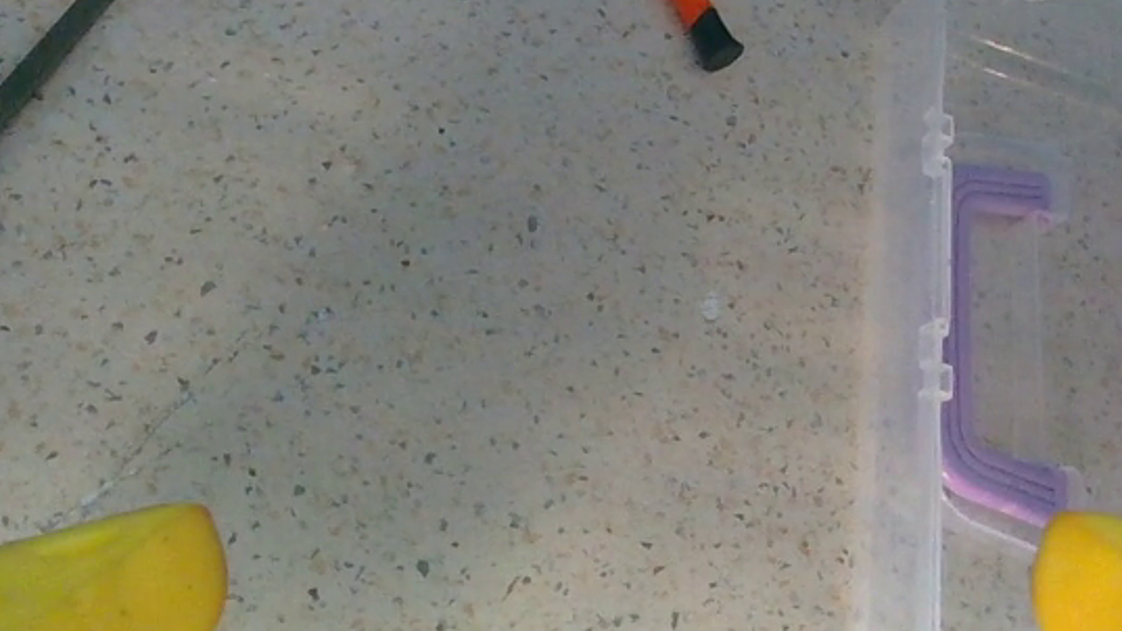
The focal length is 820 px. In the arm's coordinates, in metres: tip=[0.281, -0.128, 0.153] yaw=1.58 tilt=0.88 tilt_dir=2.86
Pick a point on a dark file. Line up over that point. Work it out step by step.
Dark file: pixel (51, 59)
Going straight down, the gripper lands at: (456, 555)
Gap right in the picture ≈ -0.126 m
Gap up in the picture ≈ 0.130 m
Picture right, in the arm's axes = (cos(yaw), sin(yaw)) = (cos(1.58), sin(1.58)) = (-0.009, 1.000)
Picture up, in the arm's axes = (-sin(yaw), cos(yaw)) = (-1.000, -0.009)
Move = gap right × picture right + gap up × picture up = -0.126 × (-0.009, 1.000) + 0.130 × (-1.000, -0.009) = (-0.129, -0.127) m
Target = tip + move = (0.281, -0.128) + (-0.129, -0.127) = (0.152, -0.255) m
Length of the move = √((-0.129)² + (-0.127)²) = 0.181 m
Already lined up (within 0.02 m)? 0.181 ≥ 0.02, so no
